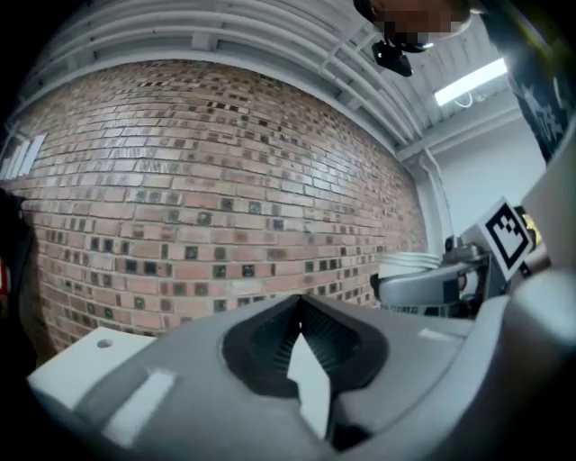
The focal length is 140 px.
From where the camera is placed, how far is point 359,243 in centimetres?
72.8

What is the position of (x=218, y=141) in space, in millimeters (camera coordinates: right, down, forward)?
(-297, -353, 454)

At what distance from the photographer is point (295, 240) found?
0.54m

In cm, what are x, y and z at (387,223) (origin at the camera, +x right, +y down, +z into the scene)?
(76.0, -3.9, 94.3)

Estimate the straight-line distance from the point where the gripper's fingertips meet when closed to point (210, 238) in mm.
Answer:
397

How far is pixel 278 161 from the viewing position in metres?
0.57

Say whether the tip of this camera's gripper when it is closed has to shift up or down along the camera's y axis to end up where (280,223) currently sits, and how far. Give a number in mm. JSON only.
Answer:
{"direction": "up", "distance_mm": 73}

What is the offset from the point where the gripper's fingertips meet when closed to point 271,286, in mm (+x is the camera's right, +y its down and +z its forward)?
(-81, 157, 353)

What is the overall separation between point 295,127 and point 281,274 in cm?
77.1

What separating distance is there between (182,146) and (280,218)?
0.48 metres

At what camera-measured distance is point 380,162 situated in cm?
112.2

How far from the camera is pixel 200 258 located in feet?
1.23

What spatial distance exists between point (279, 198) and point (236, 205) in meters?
0.17

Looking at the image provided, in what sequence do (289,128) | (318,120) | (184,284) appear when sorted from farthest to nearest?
(318,120), (289,128), (184,284)

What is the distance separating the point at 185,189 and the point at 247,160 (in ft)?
0.84

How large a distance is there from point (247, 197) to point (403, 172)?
7.115ft

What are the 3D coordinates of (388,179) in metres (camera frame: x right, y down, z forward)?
(0.961, -0.489, 1.135)

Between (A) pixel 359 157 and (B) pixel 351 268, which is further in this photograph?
(A) pixel 359 157

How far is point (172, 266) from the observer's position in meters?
0.33

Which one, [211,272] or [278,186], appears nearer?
[211,272]

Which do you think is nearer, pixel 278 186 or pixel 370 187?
pixel 278 186

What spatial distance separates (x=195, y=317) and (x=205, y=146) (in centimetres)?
61.2

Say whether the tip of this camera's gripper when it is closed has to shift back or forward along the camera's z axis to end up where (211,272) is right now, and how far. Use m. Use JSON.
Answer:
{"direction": "forward", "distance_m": 0.272}

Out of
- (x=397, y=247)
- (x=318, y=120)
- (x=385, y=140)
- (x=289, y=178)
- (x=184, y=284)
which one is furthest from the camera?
(x=385, y=140)

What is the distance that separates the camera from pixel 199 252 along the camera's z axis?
0.38 metres

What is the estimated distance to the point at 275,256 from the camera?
49.2cm

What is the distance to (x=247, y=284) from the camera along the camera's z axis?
42.8 cm
